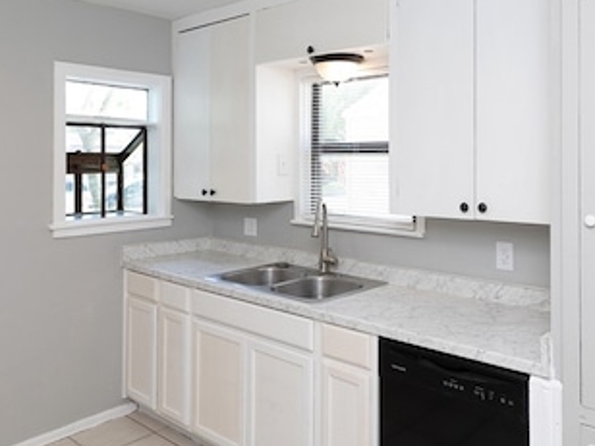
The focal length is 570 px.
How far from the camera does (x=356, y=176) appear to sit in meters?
3.15

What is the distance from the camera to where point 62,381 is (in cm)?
340

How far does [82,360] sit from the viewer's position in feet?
11.4

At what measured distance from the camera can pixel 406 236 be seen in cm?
289

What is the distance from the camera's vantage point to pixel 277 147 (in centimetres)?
329

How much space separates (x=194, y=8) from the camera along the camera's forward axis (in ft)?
11.1

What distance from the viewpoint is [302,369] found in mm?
2530

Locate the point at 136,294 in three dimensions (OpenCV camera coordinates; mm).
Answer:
(-929, 398, 3517)

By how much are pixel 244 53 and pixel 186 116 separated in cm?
66

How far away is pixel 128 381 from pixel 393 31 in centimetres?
257

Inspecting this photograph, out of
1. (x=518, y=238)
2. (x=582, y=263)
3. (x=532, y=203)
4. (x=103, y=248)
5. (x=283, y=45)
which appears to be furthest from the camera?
(x=103, y=248)

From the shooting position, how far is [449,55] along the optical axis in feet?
7.36

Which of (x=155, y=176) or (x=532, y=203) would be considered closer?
(x=532, y=203)

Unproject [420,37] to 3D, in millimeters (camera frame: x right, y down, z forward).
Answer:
(527, -794, 2335)

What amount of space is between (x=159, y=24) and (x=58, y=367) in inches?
83.1

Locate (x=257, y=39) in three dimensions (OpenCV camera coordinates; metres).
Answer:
(-0.21, -1.02, 3.10)

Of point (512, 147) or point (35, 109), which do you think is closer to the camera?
point (512, 147)

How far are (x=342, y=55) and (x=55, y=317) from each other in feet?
6.99

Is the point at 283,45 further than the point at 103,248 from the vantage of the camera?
No

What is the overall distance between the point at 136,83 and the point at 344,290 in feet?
5.99

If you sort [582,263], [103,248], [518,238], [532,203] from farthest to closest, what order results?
[103,248], [518,238], [532,203], [582,263]

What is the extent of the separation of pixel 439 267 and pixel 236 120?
141 cm

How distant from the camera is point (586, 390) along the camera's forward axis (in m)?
1.67
